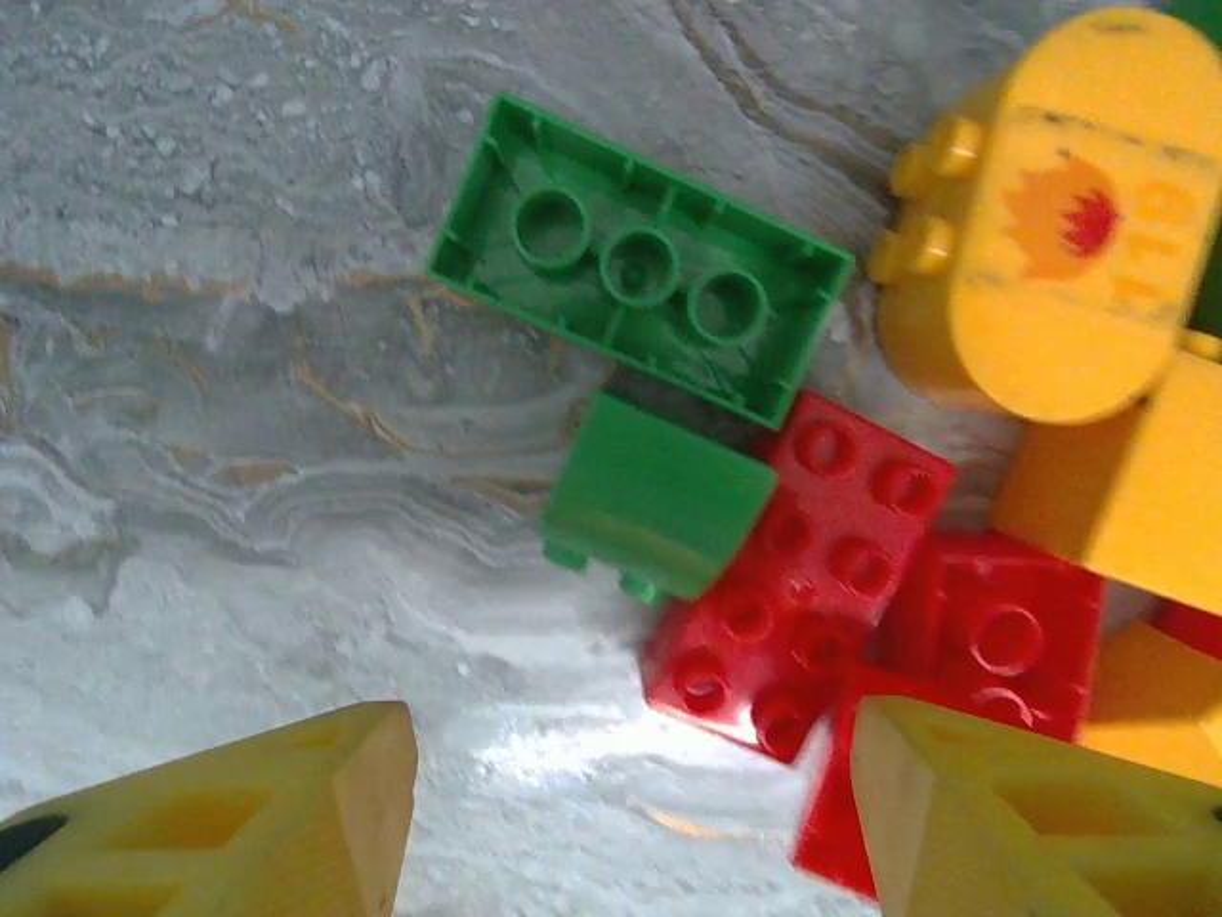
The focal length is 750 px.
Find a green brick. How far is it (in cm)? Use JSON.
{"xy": [613, 253], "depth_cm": 12.6}
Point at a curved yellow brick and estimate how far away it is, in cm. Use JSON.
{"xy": [1072, 172], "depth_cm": 11.4}
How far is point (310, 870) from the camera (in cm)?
6.6
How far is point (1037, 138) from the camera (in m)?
0.113
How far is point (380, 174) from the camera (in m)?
0.140
